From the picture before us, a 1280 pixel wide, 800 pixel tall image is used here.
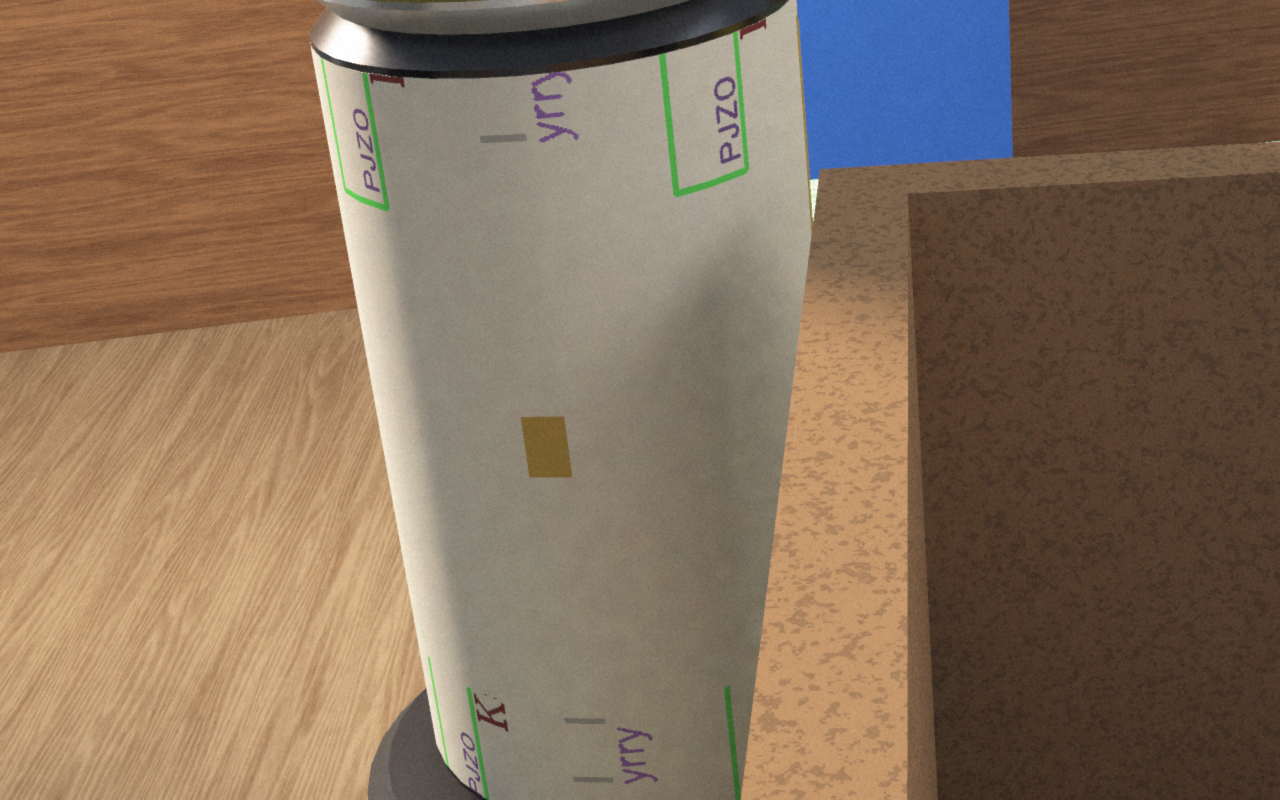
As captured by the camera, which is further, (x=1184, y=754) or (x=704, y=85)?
(x=1184, y=754)

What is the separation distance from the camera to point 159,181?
104.75 inches

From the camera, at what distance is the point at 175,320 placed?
2747 millimetres

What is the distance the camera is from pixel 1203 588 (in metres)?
0.252

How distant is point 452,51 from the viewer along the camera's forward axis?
0.238 metres

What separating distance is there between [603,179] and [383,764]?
118mm

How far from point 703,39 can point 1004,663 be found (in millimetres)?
92

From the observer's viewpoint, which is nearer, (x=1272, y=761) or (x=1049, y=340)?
(x=1049, y=340)

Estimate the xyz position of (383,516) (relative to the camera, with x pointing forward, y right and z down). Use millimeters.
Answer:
(2177, -287, 130)

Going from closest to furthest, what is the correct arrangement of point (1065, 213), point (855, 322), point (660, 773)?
1. point (855, 322)
2. point (1065, 213)
3. point (660, 773)

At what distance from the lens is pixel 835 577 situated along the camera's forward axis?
0.508 feet

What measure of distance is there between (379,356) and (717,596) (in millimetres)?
57

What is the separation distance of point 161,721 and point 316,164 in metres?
1.034

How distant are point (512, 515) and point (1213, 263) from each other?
0.316 ft

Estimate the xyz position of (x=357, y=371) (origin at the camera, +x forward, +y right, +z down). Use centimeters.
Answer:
(255.5, -37.1, -3.7)

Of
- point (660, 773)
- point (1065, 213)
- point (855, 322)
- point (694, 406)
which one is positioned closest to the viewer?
point (855, 322)

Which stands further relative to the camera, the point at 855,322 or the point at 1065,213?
the point at 1065,213

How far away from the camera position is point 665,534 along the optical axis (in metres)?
0.263

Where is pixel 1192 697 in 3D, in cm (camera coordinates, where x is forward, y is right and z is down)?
(25.9, 7.4, 4.0)

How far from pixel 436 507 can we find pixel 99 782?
1600 mm

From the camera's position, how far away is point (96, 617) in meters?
2.039

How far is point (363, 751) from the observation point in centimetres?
176.6

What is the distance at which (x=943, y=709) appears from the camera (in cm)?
26.5
